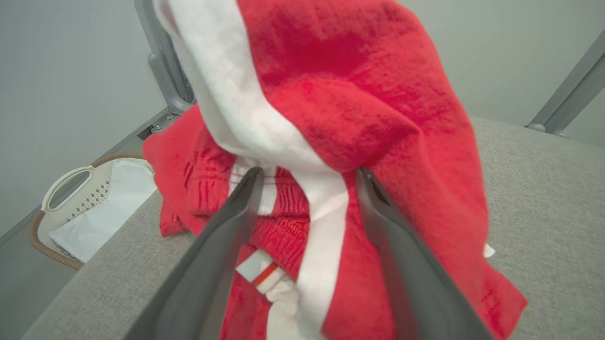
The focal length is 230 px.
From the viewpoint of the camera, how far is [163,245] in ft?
0.553

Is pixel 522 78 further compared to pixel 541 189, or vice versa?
pixel 522 78

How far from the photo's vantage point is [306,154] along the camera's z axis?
0.095m

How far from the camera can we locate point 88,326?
0.132 m

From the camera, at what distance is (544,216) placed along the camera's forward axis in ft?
0.587

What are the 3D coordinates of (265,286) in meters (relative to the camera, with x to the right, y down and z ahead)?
(-0.019, 0.062, 0.116)

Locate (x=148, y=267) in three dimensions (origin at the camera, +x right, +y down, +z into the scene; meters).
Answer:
(-0.107, 0.072, 0.157)

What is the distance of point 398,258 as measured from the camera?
6.7 cm

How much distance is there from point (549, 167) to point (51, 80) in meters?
0.802

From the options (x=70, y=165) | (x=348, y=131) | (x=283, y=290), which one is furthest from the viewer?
(x=70, y=165)

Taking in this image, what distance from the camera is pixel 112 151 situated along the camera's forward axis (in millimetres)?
605

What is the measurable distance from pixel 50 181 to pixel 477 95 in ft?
3.189

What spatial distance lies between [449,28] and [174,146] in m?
0.552

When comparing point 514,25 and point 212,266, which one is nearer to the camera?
point 212,266

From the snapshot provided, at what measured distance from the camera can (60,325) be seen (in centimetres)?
13.4

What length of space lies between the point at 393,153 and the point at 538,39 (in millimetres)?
566

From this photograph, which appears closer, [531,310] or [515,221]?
[531,310]

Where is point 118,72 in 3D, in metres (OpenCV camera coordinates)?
(-0.465, -0.233, 0.568)

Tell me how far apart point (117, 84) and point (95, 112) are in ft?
0.291

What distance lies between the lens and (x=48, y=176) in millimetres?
477

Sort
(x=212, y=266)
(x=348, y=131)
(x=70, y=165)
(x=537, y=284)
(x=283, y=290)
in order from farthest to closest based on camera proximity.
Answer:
1. (x=70, y=165)
2. (x=537, y=284)
3. (x=283, y=290)
4. (x=348, y=131)
5. (x=212, y=266)

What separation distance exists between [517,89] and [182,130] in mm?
645

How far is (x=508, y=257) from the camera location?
15.6 centimetres
